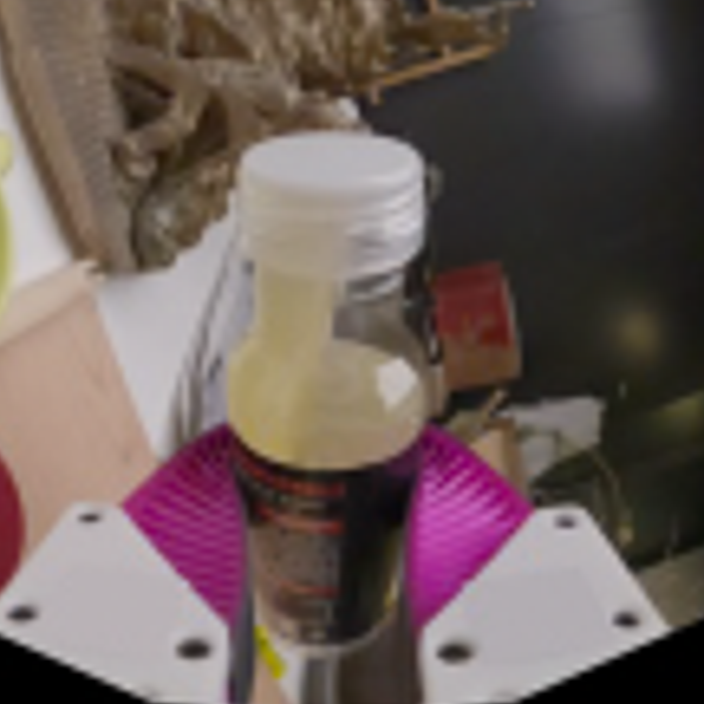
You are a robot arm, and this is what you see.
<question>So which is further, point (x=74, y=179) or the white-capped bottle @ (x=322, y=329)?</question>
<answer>Point (x=74, y=179)</answer>
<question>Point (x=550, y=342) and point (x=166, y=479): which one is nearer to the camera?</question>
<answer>Point (x=166, y=479)</answer>
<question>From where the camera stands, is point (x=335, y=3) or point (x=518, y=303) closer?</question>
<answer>Point (x=335, y=3)</answer>
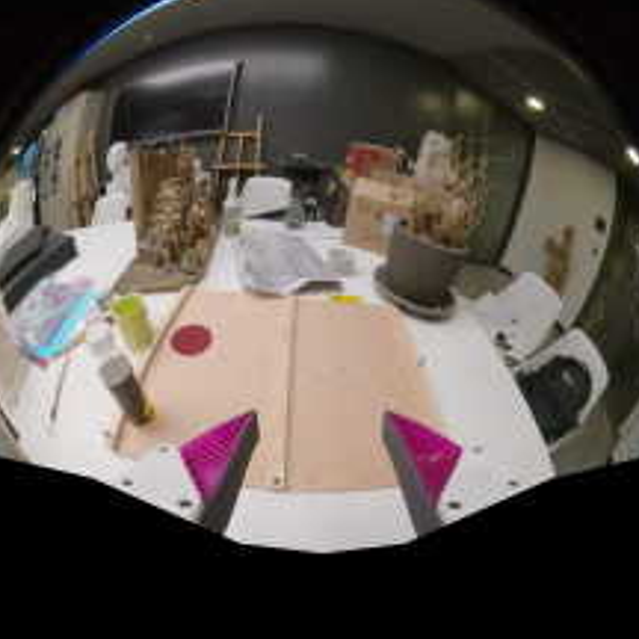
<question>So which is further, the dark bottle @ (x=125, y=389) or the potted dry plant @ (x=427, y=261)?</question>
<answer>The potted dry plant</answer>
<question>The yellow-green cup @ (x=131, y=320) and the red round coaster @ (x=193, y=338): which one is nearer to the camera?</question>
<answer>The yellow-green cup</answer>
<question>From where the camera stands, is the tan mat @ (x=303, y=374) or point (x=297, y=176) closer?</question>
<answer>The tan mat @ (x=303, y=374)</answer>
